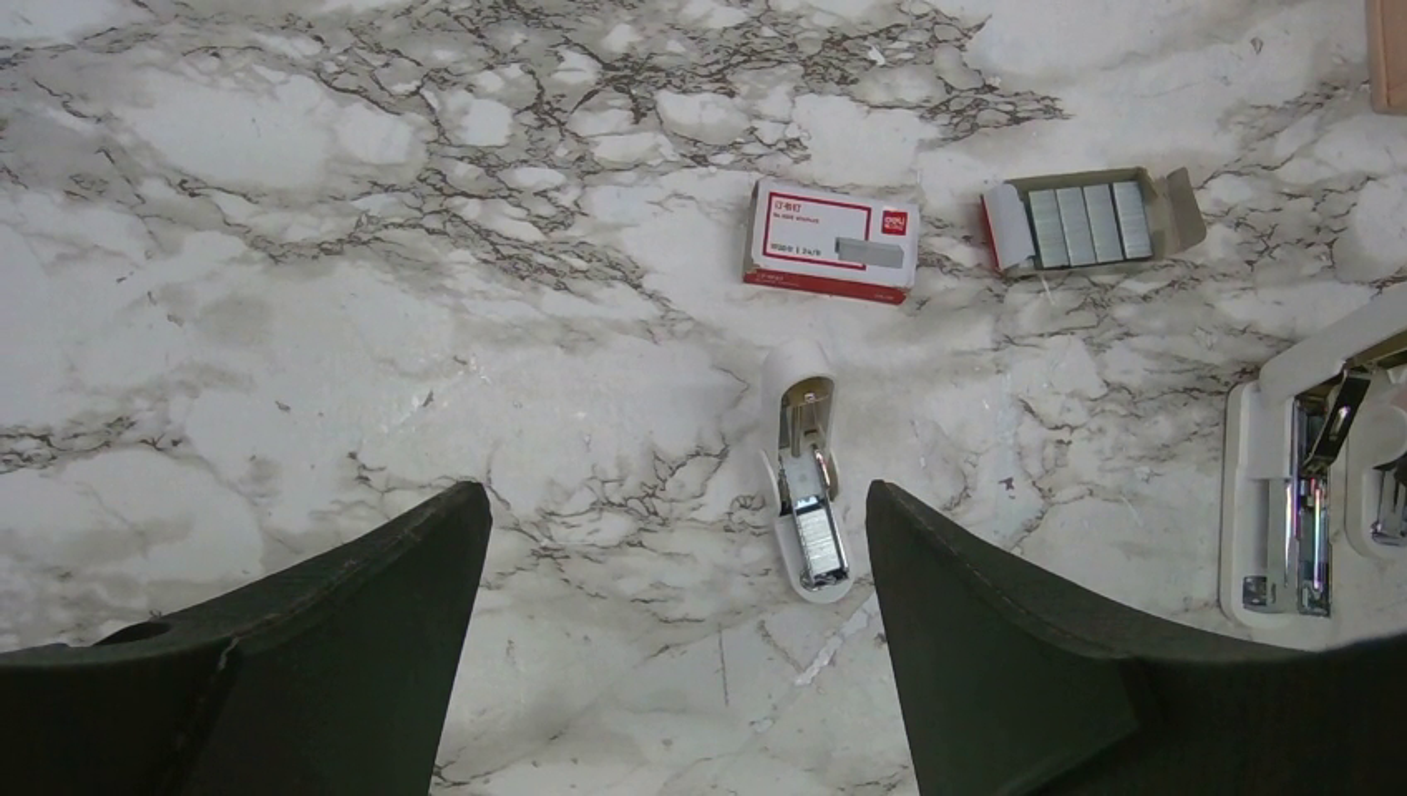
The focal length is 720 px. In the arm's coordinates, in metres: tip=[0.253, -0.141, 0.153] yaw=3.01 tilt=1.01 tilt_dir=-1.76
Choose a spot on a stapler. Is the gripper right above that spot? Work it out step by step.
Stapler: pixel (798, 380)
Spot straight below the gripper: (653, 500)
Gap right in the picture ≈ 0.043 m
Gap up in the picture ≈ 0.037 m
Picture right, in the arm's axes = (cos(yaw), sin(yaw)) = (cos(3.01), sin(3.01)) = (-0.991, 0.131)
Picture up, in the arm's axes = (-sin(yaw), cos(yaw)) = (-0.131, -0.991)
Move = gap right × picture right + gap up × picture up = 0.043 × (-0.991, 0.131) + 0.037 × (-0.131, -0.991) = (-0.047, -0.031) m
Target = tip + move = (0.253, -0.141) + (-0.047, -0.031) = (0.206, -0.172) m
Length of the move = √((-0.047)² + (-0.031)²) = 0.056 m
Lined up (within 0.02 m)? 0.056 ≥ 0.02, so no
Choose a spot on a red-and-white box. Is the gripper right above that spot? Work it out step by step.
Red-and-white box: pixel (833, 241)
Spot straight below the gripper: (653, 500)
Gap right in the picture ≈ 0.070 m
Gap up in the picture ≈ 0.103 m
Picture right, in the arm's axes = (cos(yaw), sin(yaw)) = (cos(3.01), sin(3.01)) = (-0.991, 0.131)
Picture up, in the arm's axes = (-sin(yaw), cos(yaw)) = (-0.131, -0.991)
Move = gap right × picture right + gap up × picture up = 0.070 × (-0.991, 0.131) + 0.103 × (-0.131, -0.991) = (-0.083, -0.093) m
Target = tip + move = (0.253, -0.141) + (-0.083, -0.093) = (0.170, -0.234) m
Length of the move = √((-0.083)² + (-0.093)²) = 0.125 m
Lined up (within 0.02 m)? 0.125 ≥ 0.02, so no
